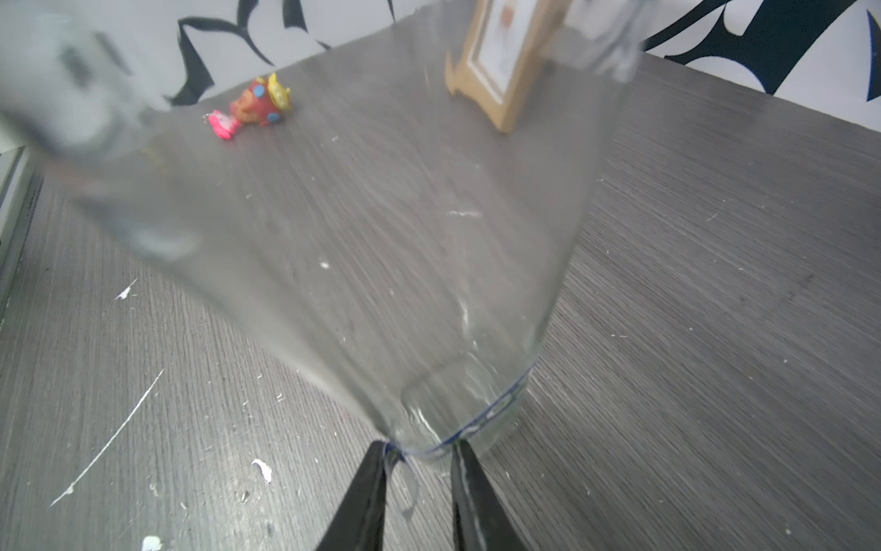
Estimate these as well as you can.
jaw tips to the small whitish fleck seen at (264,467) forward along the approach axis: 5 centimeters.
the small colourful toy seen at (261,104) offset from gripper (L/R): Left by 20 centimeters.
sideways and up-down end effector shift to the small whitish fleck seen at (264,467): Left by 9 centimeters and down by 8 centimeters.
jaw tips to the small colourful toy seen at (261,104) forward along the approach axis: 34 centimeters.
